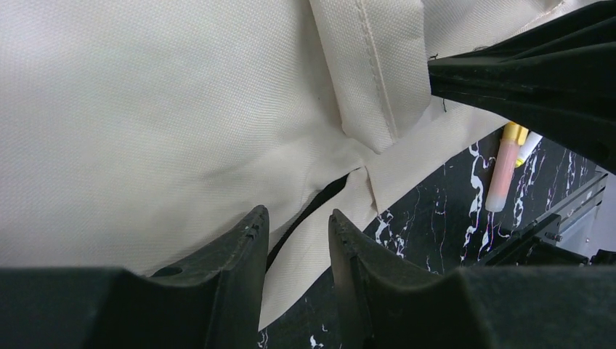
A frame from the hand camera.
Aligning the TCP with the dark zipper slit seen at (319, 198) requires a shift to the right.
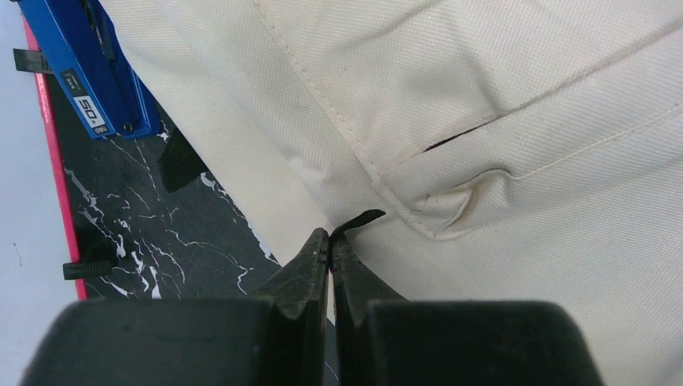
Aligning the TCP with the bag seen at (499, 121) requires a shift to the right.
